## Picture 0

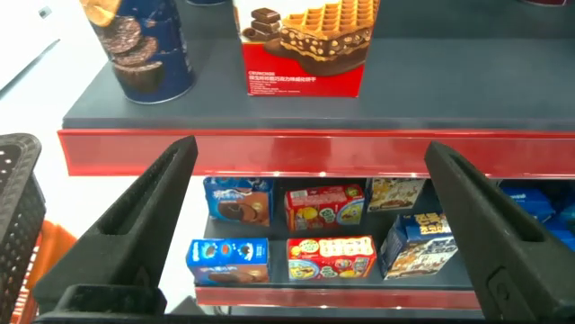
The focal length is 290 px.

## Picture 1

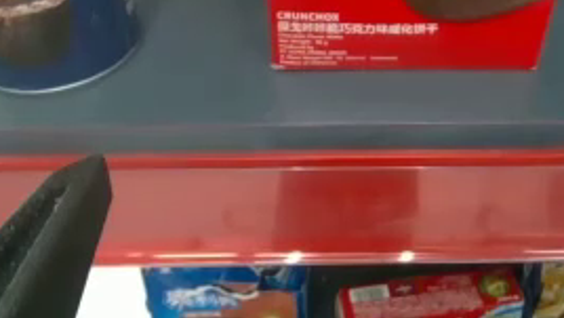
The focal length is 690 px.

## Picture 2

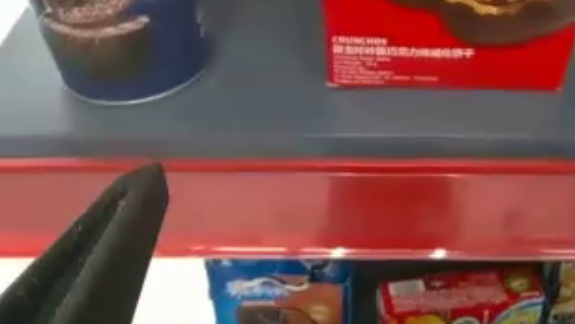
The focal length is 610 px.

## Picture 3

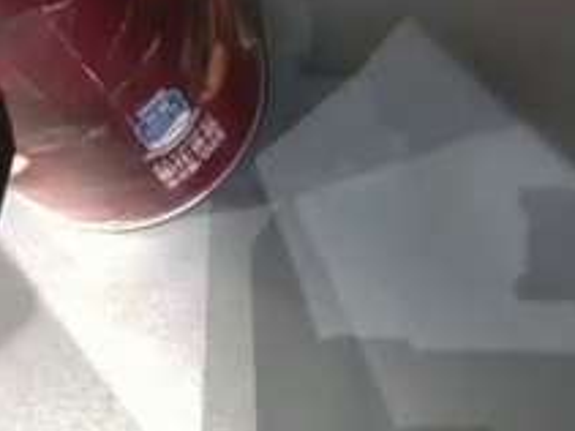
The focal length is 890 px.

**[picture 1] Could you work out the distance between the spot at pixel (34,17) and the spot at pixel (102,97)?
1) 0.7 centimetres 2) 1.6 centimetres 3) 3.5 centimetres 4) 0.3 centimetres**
3

